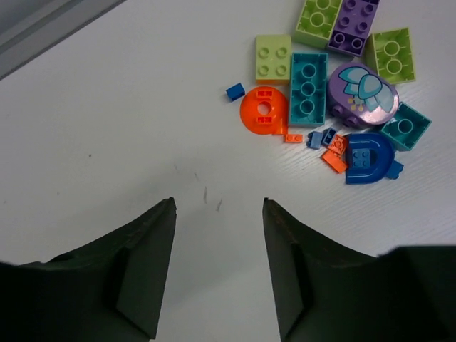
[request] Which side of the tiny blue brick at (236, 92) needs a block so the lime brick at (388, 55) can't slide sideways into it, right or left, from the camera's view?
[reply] right
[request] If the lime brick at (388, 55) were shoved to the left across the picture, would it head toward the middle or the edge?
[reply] the middle
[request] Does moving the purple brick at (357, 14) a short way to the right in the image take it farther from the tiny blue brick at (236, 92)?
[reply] yes
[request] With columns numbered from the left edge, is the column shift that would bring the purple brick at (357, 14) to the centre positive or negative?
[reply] negative
